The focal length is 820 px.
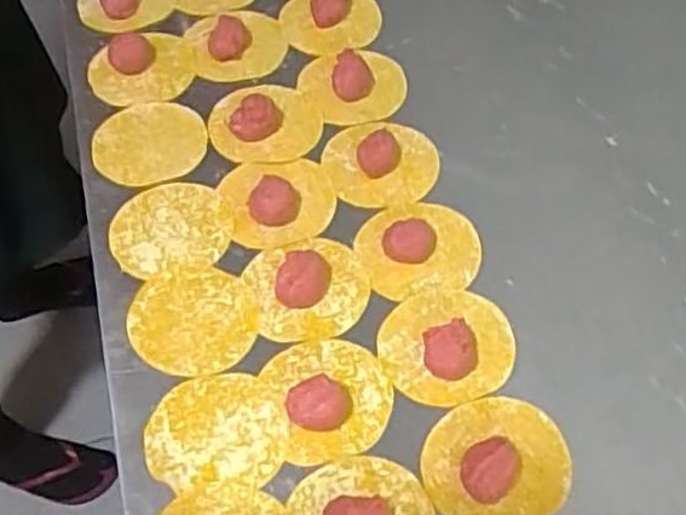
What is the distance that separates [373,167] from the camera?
604 mm

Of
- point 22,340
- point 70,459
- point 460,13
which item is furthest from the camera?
point 22,340

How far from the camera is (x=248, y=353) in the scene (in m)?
0.530

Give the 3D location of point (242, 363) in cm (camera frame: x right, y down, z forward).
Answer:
(-6.5, 6.8, 52.7)

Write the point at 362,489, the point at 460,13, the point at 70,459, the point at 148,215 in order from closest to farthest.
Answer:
the point at 362,489, the point at 148,215, the point at 460,13, the point at 70,459

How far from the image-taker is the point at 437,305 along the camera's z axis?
1.805ft

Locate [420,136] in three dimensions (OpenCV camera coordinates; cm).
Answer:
(5.9, -9.2, 62.1)

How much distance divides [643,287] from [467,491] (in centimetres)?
19.6

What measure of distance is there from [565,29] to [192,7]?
31.8cm

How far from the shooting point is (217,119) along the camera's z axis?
63.2 cm

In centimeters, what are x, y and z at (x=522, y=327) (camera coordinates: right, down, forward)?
(11.8, 4.6, 54.2)

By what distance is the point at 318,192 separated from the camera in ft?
1.963

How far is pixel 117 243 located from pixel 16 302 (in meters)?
0.939

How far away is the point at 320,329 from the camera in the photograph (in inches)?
21.34

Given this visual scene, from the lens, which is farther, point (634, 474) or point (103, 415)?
point (103, 415)

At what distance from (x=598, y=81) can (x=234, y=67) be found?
29.4 cm

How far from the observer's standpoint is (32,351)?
147.0 centimetres

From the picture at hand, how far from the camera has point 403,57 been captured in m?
0.676

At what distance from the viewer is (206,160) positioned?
0.616 meters

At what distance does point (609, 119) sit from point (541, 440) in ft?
0.898

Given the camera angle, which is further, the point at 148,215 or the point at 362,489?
the point at 148,215

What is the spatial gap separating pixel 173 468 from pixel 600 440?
25.8 cm

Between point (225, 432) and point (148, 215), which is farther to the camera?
point (148, 215)
